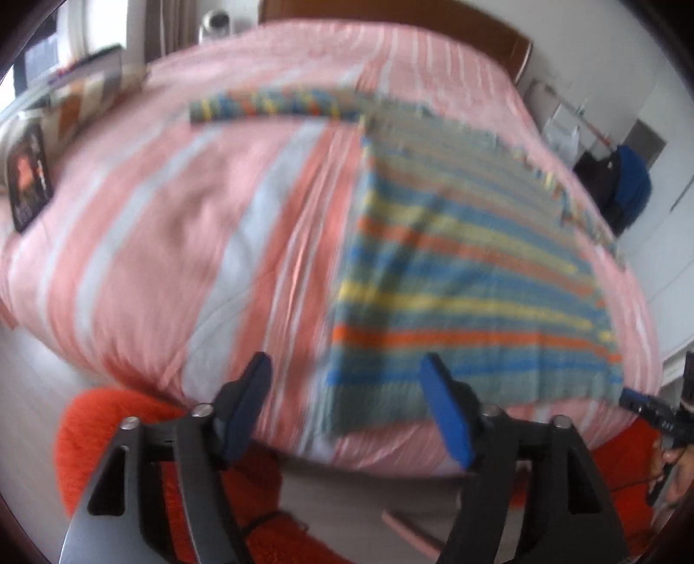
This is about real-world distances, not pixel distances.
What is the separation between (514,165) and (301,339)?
510 millimetres

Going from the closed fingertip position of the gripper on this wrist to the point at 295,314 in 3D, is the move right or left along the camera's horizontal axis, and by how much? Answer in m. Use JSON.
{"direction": "left", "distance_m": 0.030}

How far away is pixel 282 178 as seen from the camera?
224mm

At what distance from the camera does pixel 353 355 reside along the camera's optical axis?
0.163 meters

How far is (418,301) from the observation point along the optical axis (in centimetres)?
19.0

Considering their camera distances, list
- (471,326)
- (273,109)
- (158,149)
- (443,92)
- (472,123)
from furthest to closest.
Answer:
1. (443,92)
2. (472,123)
3. (273,109)
4. (158,149)
5. (471,326)

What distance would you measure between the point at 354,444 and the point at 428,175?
0.275m

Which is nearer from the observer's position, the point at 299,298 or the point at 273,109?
the point at 299,298

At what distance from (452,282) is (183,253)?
205 millimetres

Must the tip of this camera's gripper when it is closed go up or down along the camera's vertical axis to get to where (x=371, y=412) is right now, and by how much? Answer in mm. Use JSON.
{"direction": "down", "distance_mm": 44}

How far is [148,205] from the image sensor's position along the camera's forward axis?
175 mm

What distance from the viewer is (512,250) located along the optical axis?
0.248 meters

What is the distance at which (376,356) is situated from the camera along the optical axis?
16.6 centimetres

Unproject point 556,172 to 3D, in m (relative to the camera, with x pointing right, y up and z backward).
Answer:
(0.566, 0.308, -0.500)

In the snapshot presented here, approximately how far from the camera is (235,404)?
0.240 feet

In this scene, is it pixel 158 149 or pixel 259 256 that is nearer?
pixel 259 256

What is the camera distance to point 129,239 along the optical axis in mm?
155

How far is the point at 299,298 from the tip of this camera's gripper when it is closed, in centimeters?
5.6

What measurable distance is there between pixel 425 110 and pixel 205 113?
1.349 ft

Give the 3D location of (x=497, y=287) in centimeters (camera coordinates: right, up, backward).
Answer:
(13.8, 0.0, -21.4)

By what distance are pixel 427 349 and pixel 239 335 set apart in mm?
123

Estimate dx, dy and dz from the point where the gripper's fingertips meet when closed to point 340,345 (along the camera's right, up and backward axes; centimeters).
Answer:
(-0.2, -0.1, -3.3)

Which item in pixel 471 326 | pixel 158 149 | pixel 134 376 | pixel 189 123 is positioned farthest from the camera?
pixel 189 123

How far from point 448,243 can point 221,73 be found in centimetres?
56.6

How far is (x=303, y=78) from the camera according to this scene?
1.350 feet

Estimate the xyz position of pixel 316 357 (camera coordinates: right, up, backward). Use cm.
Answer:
(-1.7, -4.2, -15.8)

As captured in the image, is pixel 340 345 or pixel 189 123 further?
pixel 189 123
